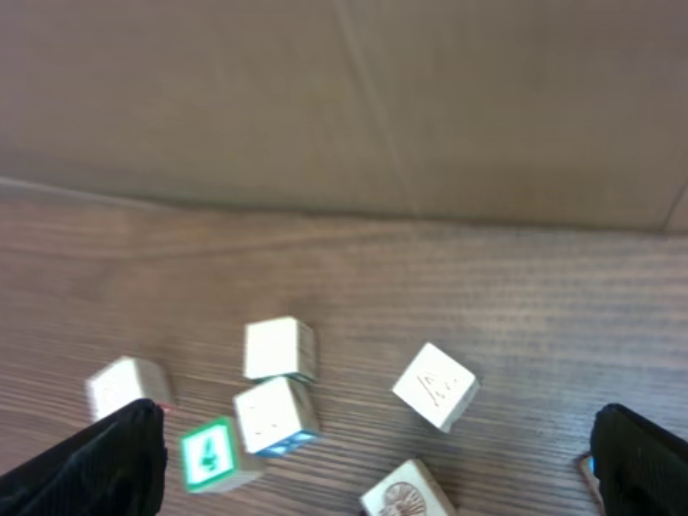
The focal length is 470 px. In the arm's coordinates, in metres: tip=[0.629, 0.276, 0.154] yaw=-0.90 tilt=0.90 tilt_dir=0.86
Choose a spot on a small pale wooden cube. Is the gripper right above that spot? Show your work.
Small pale wooden cube: pixel (407, 493)
Where the gripper would land: (462, 458)
Gap right in the picture: about -0.022 m
Gap up in the picture: about -0.016 m
Picture right, in the arm's axes = (cos(yaw), sin(yaw)) = (cos(-0.90), sin(-0.90)) = (0.622, -0.783)
Picture up, in the arm's axes = (-sin(yaw), cos(yaw)) = (0.783, 0.622)
Move = gap right * picture right + gap up * picture up = -0.022 * (0.622, -0.783) + (-0.016) * (0.783, 0.622) = (-0.026, 0.007) m
Target = tip + move = (0.629, 0.276) + (-0.026, 0.007) = (0.603, 0.283) m
Length of the move = sqrt((-0.026)^2 + 0.007^2) = 0.027 m
Lined up (within 0.02 m)? 0.027 >= 0.02, so no
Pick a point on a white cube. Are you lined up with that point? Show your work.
White cube: pixel (436, 386)
Where the gripper would land: (462, 458)
Gap right in the picture: about -0.008 m
Gap up in the picture: about 0.030 m
Picture right, in the arm's axes = (cos(yaw), sin(yaw)) = (cos(-0.90), sin(-0.90)) = (0.622, -0.783)
Picture up, in the arm's axes = (-sin(yaw), cos(yaw)) = (0.783, 0.622)
Move = gap right * picture right + gap up * picture up = -0.008 * (0.622, -0.783) + 0.030 * (0.783, 0.622) = (0.019, 0.025) m
Target = tip + move = (0.629, 0.276) + (0.019, 0.025) = (0.648, 0.301) m
Length of the move = sqrt(0.019^2 + 0.025^2) = 0.031 m
Lined up (within 0.02 m)? 0.031 >= 0.02, so no
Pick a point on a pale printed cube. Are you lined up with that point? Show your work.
Pale printed cube: pixel (129, 380)
Where the gripper would land: (462, 458)
Gap right in the picture: about -0.188 m
Gap up in the picture: about 0.040 m
Picture right, in the arm's axes = (cos(yaw), sin(yaw)) = (cos(-0.90), sin(-0.90)) = (0.622, -0.783)
Picture up, in the arm's axes = (-sin(yaw), cos(yaw)) = (0.783, 0.622)
Move = gap right * picture right + gap up * picture up = -0.188 * (0.622, -0.783) + 0.040 * (0.783, 0.622) = (-0.086, 0.172) m
Target = tip + move = (0.629, 0.276) + (-0.086, 0.172) = (0.543, 0.448) m
Length of the move = sqrt((-0.086)^2 + 0.172^2) = 0.192 m
Lined up (within 0.02 m)? 0.192 >= 0.02, so no
